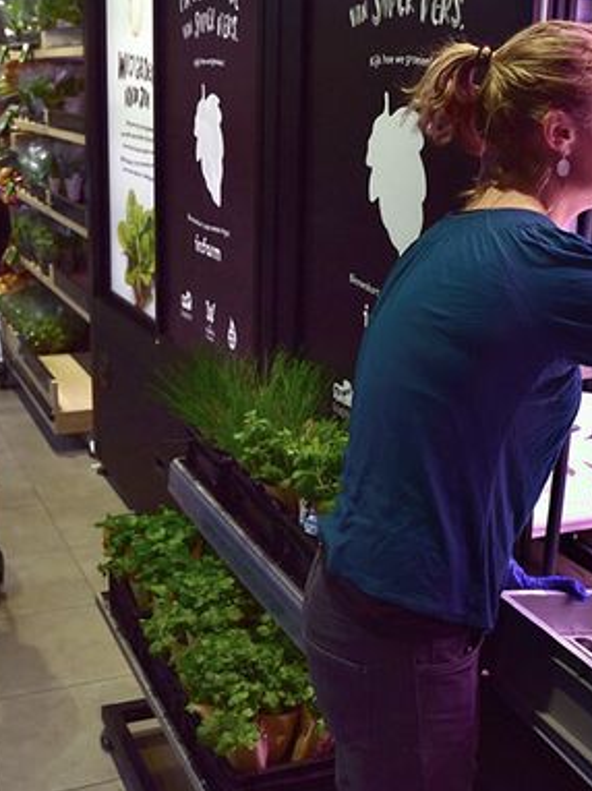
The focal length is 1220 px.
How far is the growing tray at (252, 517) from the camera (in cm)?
259.4
